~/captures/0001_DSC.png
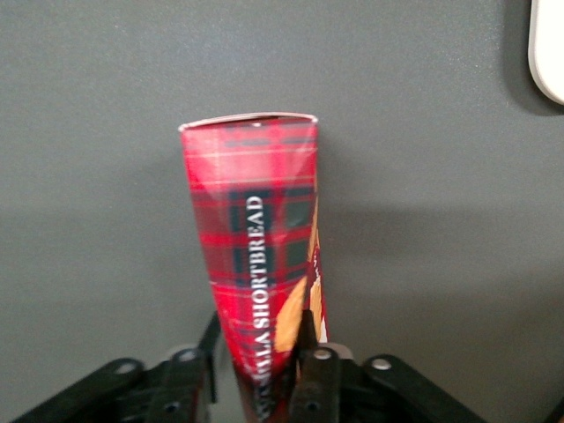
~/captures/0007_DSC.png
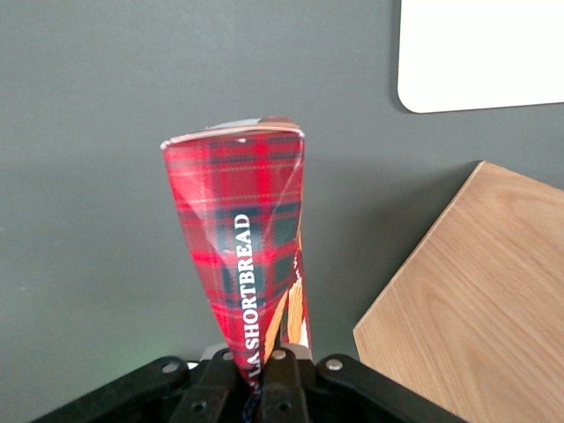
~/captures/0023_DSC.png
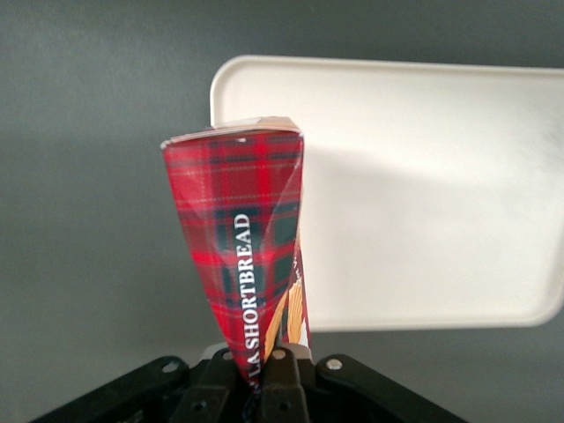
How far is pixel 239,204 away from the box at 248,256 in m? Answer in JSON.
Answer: {"result_m": 0.015}
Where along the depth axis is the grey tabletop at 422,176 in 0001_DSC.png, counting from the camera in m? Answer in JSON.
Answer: {"result_m": 0.204}
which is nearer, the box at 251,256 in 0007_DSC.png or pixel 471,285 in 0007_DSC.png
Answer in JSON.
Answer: {"result": "box at 251,256 in 0007_DSC.png"}
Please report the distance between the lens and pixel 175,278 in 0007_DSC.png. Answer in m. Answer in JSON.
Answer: {"result_m": 0.577}
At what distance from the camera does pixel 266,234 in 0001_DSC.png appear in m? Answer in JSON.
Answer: {"result_m": 0.095}
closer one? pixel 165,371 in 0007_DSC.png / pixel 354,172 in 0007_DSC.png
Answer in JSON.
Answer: {"result": "pixel 165,371 in 0007_DSC.png"}
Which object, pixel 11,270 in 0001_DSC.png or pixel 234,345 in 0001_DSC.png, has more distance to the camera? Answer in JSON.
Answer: {"result": "pixel 11,270 in 0001_DSC.png"}
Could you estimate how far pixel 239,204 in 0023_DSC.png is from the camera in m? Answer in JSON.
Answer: {"result_m": 0.095}
